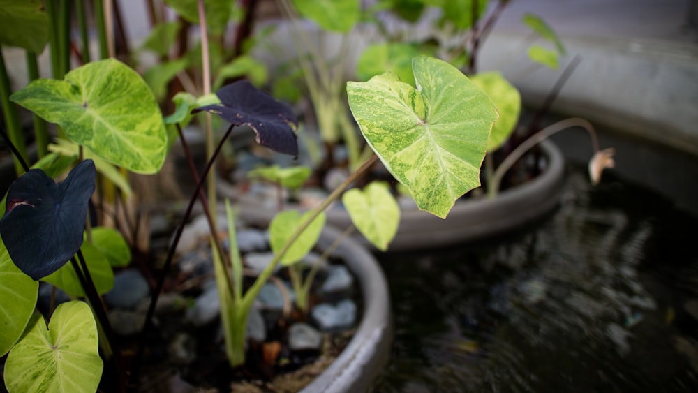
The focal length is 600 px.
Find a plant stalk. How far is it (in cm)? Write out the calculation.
Pixel: (170, 259)
Edge pixels: (130, 378), (231, 125)
Apparent span = sqrt((231 - 130)**2 + (378 - 125)**2) = 272 px
Real span ~ 32.0 cm
Distance from the camera = focal length * real span / apparent span = 600 * 32.0 / 272 = 70.6 cm
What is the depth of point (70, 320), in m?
0.61
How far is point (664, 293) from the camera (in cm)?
102.6
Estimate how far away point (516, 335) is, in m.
0.95
